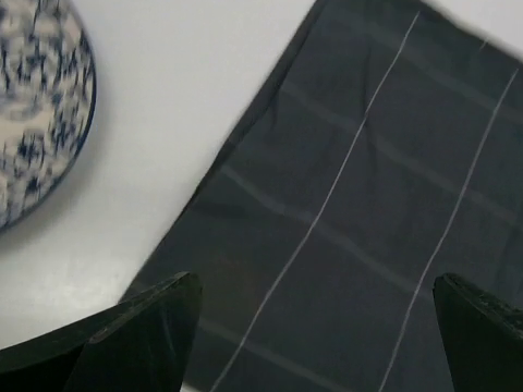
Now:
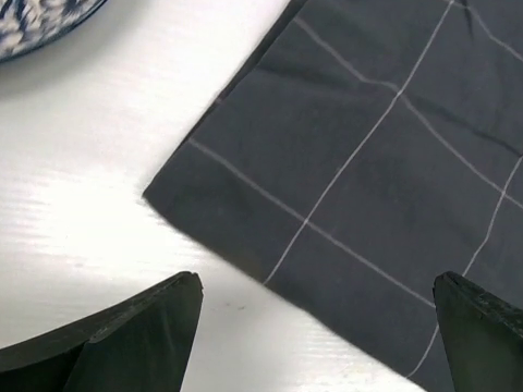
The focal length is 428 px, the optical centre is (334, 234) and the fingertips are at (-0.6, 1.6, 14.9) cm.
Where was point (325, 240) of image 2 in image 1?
[260, 356]
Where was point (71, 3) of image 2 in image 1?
[32, 186]
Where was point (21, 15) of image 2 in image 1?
out of view
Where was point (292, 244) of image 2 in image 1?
[232, 361]
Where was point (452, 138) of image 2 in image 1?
[367, 250]
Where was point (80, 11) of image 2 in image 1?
[38, 193]
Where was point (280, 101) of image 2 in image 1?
[213, 240]
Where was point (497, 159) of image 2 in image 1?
[409, 263]
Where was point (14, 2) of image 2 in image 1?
out of view
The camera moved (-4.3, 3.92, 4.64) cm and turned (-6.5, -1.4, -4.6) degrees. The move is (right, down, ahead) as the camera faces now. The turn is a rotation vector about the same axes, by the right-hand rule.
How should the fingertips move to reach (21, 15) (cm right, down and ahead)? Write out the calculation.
Match in image 1: out of view, so can't triangulate
Estimated depth ~ 19.2 cm
Right of the camera ~ -14.2 cm
Down from the camera ~ -10.0 cm
Offset = (right, down, depth) - fingertips = (-14.2, -10.0, 19.2) - (-0.6, 1.6, 14.9) = (-13.6, -11.6, 4.3) cm
Would closing now pinch that exact spot? no
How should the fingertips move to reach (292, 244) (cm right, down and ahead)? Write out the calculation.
Match in image 1: (232, 361)
Lens distortion: small
With the camera's turn undone = (232, 361) rotated by (6.5, 1.4, 4.6) degrees = (238, 301)
Parallax in y = 301 - 244 = 57 px
Pixels from centre = 301 - 234 = 67 px
Depth = (focal length * move down - pixels from centre * move ahead) / parallax = (428 * 3.92 - 67 * 4.64) / 57 = (1677.76 - 310.88) / 57 = 1366.88 / 57 = 24.0 cm
Right of the camera = (x - centre x) * depth / focal length = (292 - 334) * 24.0 / 428 = -2.4 cm
Down from the camera = (y - centre y) * depth / focal length = (244 - 234) * 24.0 / 428 = 0.6 cm
Offset = (right, down, depth) - fingertips = (-2.4, 0.6, 24.0) - (-0.6, 1.6, 14.9) = (-1.8, -1.0, 9.1) cm
Would closing now pinch that exact spot? no
